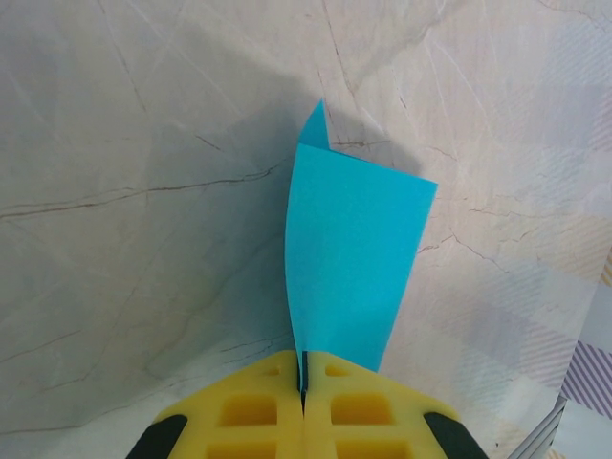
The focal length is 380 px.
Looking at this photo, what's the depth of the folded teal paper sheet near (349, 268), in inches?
4.8 inches.
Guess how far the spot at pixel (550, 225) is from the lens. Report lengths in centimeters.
26.9 centimeters.
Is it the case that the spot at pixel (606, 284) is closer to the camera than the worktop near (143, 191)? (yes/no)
No.
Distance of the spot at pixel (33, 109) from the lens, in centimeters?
6.4 centimeters.
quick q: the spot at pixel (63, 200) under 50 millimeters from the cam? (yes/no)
No.
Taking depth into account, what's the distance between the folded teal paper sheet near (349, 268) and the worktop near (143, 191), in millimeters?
68 millimeters.
